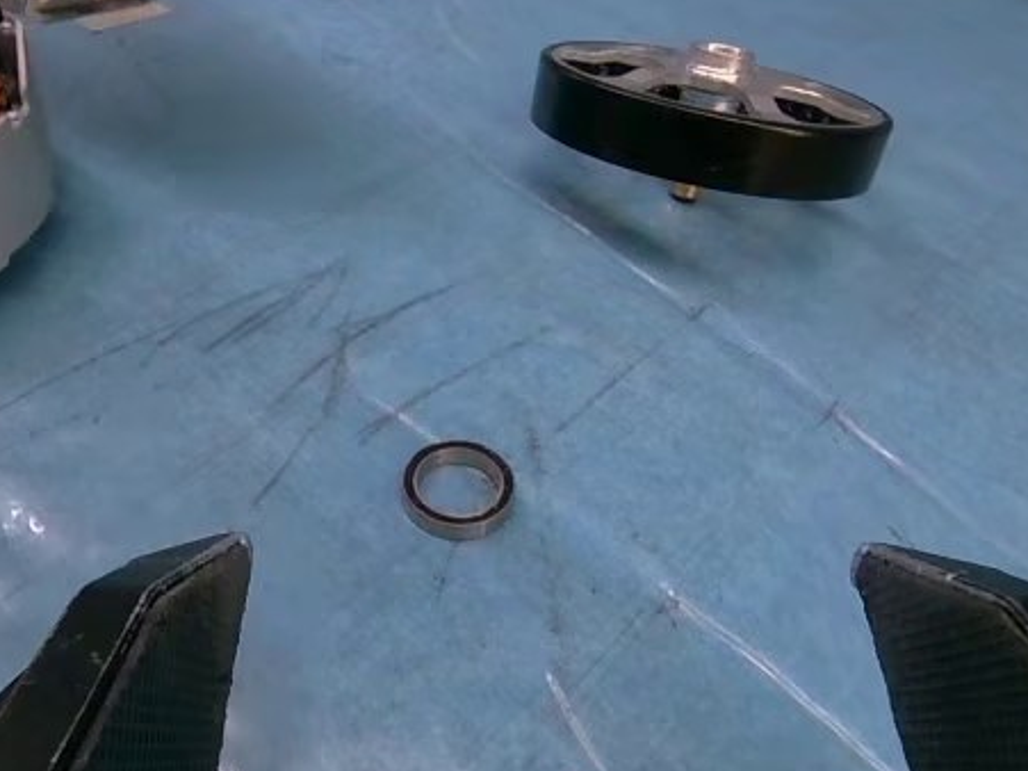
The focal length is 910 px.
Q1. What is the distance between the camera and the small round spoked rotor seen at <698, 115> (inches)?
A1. 7.4 in

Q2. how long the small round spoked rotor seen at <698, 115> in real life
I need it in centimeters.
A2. 8.0 cm

